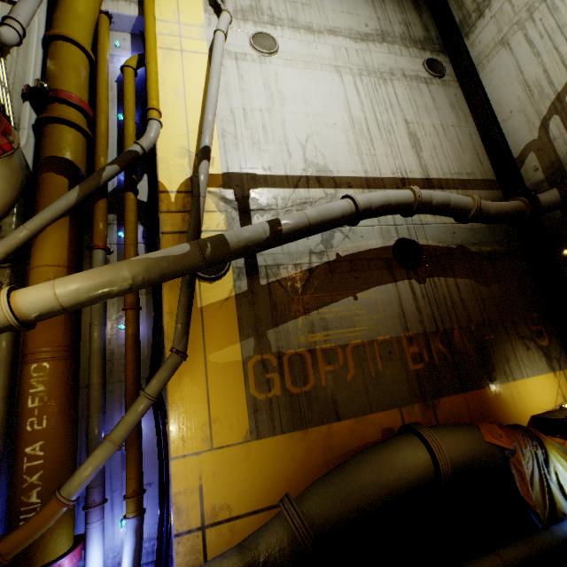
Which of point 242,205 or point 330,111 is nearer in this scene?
point 242,205

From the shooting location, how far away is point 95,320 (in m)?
4.96

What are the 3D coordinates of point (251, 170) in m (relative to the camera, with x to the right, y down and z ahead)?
(-0.75, -2.61, 6.55)

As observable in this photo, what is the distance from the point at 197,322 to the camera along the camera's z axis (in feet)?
17.4

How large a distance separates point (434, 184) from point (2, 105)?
9.30m

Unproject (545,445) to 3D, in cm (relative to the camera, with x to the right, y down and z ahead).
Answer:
(454, 280, 491)

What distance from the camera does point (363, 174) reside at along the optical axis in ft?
24.0

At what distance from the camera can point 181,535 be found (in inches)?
171

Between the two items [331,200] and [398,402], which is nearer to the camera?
[398,402]

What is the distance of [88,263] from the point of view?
559 cm

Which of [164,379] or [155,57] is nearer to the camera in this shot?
[164,379]

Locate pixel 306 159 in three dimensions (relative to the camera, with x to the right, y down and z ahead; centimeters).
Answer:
(56, -308, 702)

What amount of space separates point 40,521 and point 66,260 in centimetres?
374

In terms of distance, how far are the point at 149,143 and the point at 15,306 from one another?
12.5 feet

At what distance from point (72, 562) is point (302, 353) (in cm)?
448

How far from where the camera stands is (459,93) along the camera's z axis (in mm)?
9258

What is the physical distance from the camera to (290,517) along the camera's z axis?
373 centimetres

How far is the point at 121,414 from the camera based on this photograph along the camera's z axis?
5.00 meters

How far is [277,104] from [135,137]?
3575 mm

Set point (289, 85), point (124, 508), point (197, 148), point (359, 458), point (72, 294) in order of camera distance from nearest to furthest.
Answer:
point (72, 294)
point (359, 458)
point (124, 508)
point (197, 148)
point (289, 85)

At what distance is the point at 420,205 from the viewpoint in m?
5.84

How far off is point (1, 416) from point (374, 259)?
7146 millimetres

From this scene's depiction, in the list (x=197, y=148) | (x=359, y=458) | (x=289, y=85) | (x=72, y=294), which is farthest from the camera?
(x=289, y=85)
